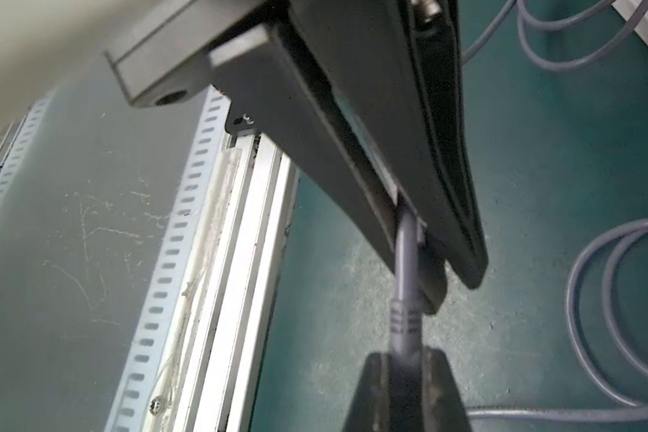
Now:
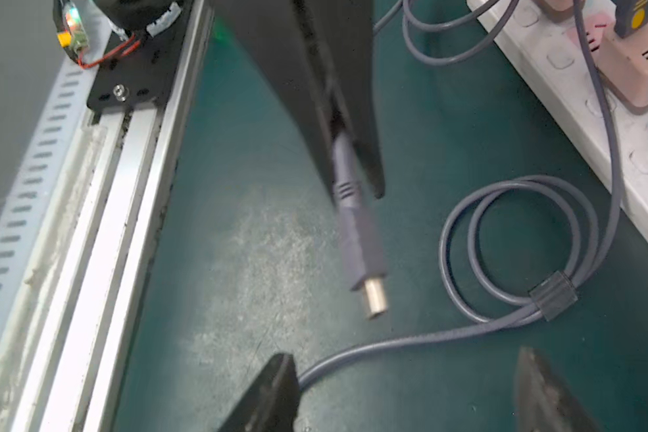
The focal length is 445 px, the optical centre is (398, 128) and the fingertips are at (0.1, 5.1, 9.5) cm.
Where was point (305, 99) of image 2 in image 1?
[351, 184]
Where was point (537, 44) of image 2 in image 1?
out of view
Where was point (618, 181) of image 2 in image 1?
out of view
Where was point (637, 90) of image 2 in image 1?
out of view
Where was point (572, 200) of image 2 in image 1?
out of view
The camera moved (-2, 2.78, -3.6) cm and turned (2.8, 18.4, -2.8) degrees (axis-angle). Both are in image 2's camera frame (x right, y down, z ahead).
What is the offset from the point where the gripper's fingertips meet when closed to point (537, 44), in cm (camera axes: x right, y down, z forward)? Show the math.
Match in image 1: out of view, so can't triangulate
Depth ≈ 32.1 cm
Right of the camera ≈ 10.0 cm
Down from the camera ≈ -5.6 cm
Offset = (right, down, depth) − fingertips = (10.0, -5.6, 32.1) − (0.1, 5.1, 9.5) = (9.9, -10.7, 22.6) cm
Between the fingers? no
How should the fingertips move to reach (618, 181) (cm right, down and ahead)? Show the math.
Match in image 1: out of view, so can't triangulate
Depth ≈ 26.4 cm
Right of the camera ≈ 13.0 cm
Down from the camera ≈ 2.9 cm
Offset = (right, down, depth) − fingertips = (13.0, 2.9, 26.4) − (0.1, 5.1, 9.5) = (12.9, -2.2, 16.9) cm
Between the fingers? no
